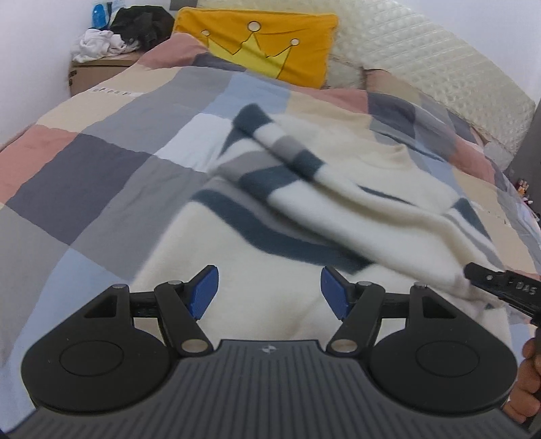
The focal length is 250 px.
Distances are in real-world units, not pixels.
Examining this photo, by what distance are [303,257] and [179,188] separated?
0.577 ft

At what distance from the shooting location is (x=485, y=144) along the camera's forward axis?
2.913 feet

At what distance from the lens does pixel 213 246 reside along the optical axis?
23.7cm

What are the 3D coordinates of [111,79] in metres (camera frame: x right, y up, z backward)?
(-0.459, 0.380, -0.550)

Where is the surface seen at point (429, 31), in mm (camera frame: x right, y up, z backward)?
(677, 771, -719)

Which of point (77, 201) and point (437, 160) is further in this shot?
point (437, 160)

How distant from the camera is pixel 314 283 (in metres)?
0.240

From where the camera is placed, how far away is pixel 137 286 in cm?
18.6

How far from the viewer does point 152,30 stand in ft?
2.608

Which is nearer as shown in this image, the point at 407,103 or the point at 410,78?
the point at 407,103

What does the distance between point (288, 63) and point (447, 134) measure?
59.3cm

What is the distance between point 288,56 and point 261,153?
2.162ft

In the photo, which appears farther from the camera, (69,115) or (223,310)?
(69,115)

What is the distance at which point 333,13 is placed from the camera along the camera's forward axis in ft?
2.507

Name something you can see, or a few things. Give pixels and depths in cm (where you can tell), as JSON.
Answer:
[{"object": "bed", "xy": [101, 176], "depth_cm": 28.6}, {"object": "quilt", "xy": [85, 189], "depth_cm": 26.1}, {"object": "cream quilted headboard", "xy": [440, 68], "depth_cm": 79.5}, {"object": "plain white wall", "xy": [30, 51]}, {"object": "cardboard box", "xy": [91, 73], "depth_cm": 73.8}, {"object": "orange crown-print pillow", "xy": [264, 44], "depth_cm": 76.7}]

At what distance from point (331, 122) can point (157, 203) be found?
1.633ft

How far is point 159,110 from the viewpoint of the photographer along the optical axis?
0.451 meters

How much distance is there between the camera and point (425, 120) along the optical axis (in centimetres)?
67.9
